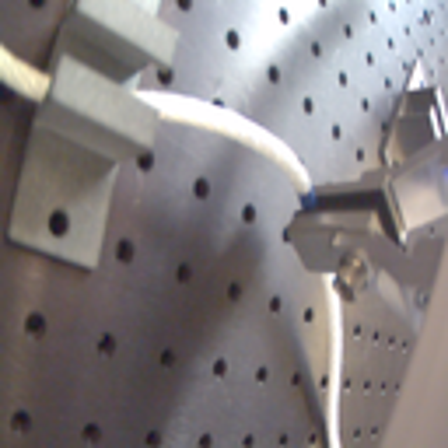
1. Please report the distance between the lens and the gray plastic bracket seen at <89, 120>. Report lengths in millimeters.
Somewhere near 86 millimeters.
